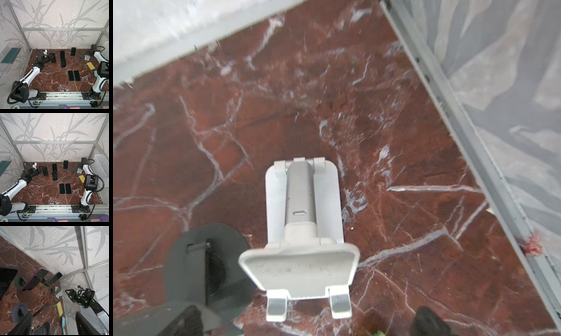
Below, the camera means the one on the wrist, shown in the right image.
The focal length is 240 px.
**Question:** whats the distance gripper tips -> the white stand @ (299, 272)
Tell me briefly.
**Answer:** Approximately 4.9 cm.

